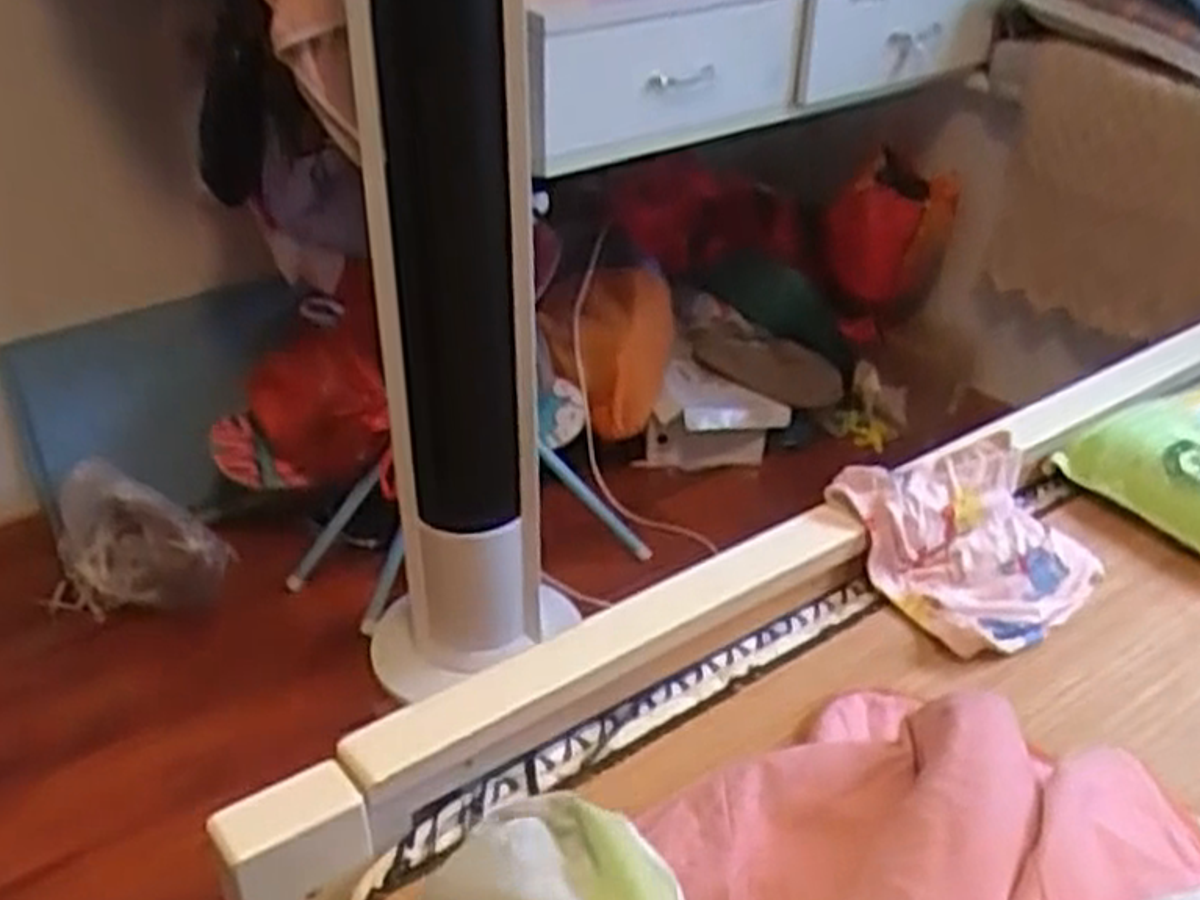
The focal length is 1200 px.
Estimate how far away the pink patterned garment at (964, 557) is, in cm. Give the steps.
Opposite edges: (876, 465), (1012, 655)
Real size ≈ 21.4 cm
Apparent size = √((1012 - 876)² + (655 - 465)²) = 234 px
Depth = focal length × real size / apparent size = 1200 × 21.4 / 234 = 109.7 cm
